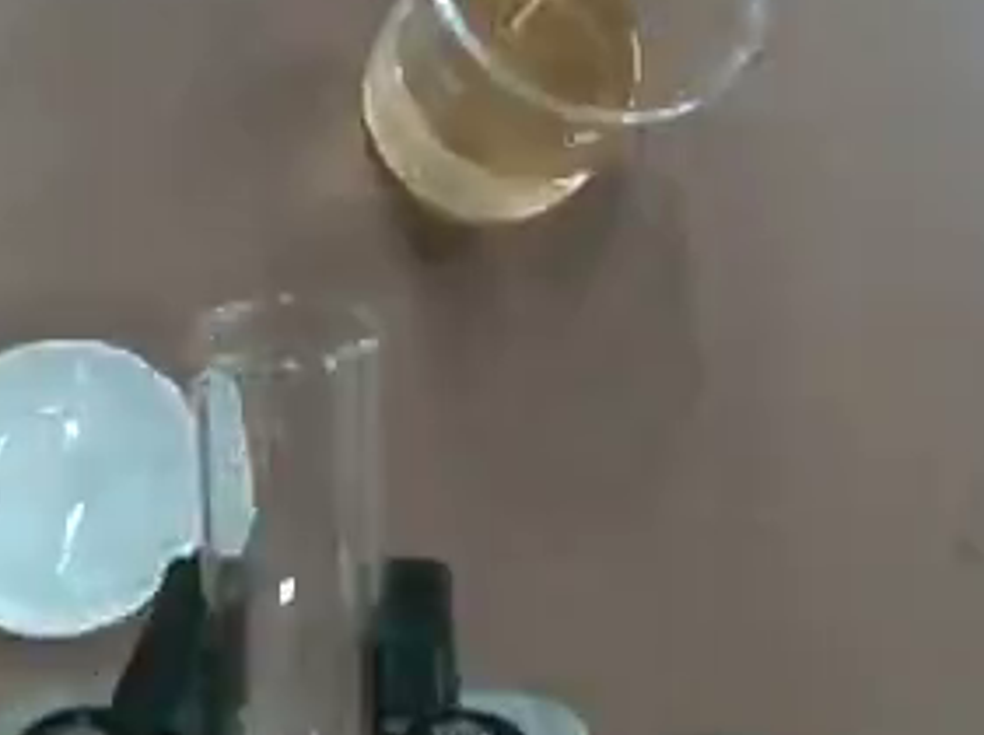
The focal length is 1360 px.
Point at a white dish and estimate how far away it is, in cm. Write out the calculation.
Position in the image: (54, 488)
Opposite edges: (52, 341), (52, 638)
Apparent span = 638 − 341 = 297 px
True span ≈ 6.7 cm
Depth = focal length × true span / apparent span = 1360 × 6.7 / 297 = 30.7 cm
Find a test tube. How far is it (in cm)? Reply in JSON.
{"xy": [288, 460], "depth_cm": 15.7}
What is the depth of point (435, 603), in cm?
13.8
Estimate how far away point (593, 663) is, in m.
0.348
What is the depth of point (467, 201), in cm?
36.5
